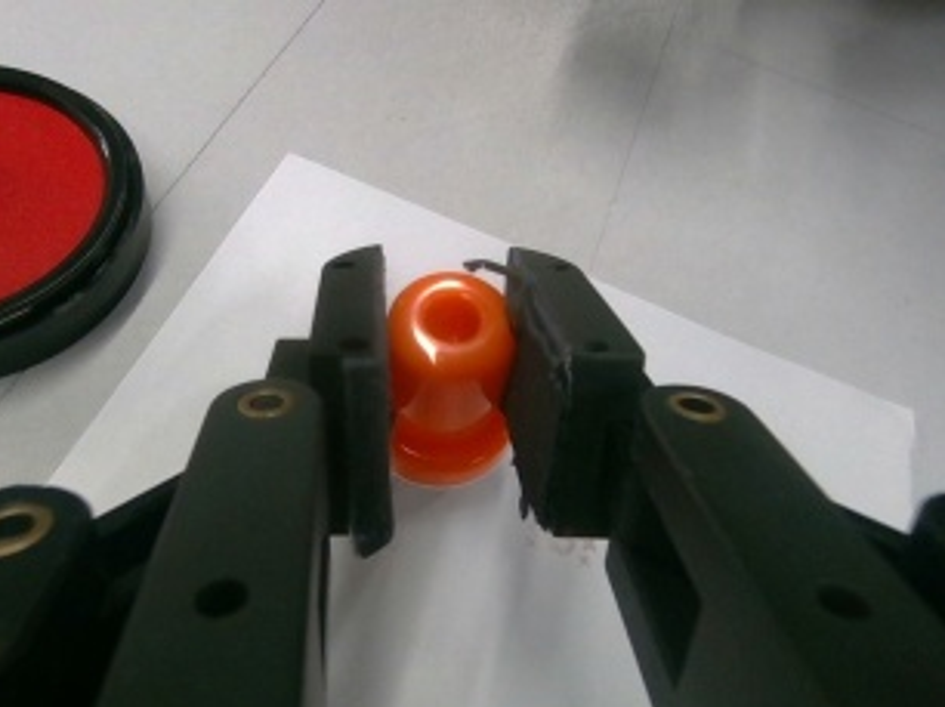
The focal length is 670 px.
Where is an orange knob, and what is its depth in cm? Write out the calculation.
Location: (449, 331)
Endpoints: (452, 273), (452, 483)
Apparent size = 483 − 273 = 210 px
Actual size ≈ 3.2 cm
Distance = focal length × actual size / apparent size = 670 × 3.2 / 210 = 10.2 cm
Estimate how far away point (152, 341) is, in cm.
12.8
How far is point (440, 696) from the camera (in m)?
0.106
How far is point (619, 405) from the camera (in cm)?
7.8
